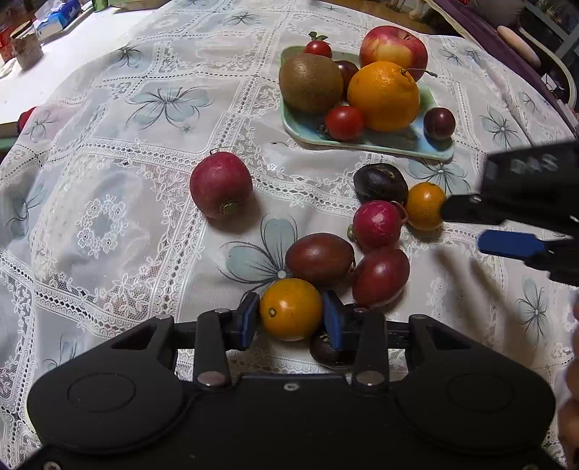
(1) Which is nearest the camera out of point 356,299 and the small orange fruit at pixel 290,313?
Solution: the small orange fruit at pixel 290,313
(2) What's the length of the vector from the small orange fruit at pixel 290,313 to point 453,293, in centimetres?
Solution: approximately 14.1 centimetres
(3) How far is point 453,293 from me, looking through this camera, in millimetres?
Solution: approximately 184 millimetres
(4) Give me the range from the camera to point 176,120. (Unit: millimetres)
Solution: approximately 194 millimetres
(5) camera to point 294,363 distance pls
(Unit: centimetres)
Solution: approximately 15.6 centimetres
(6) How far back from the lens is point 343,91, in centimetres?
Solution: approximately 22.6 centimetres
